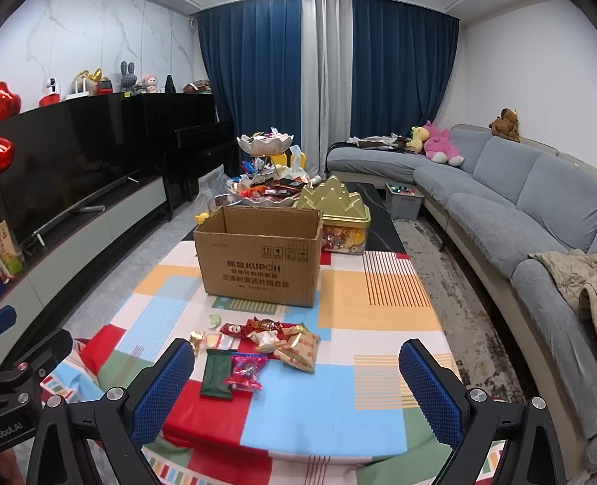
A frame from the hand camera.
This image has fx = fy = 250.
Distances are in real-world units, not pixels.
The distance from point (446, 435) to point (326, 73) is 299 cm.
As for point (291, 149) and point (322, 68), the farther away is point (322, 68).
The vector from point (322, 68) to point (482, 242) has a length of 243 cm.
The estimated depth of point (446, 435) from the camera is 5 cm.
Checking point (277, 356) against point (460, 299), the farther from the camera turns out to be point (460, 299).
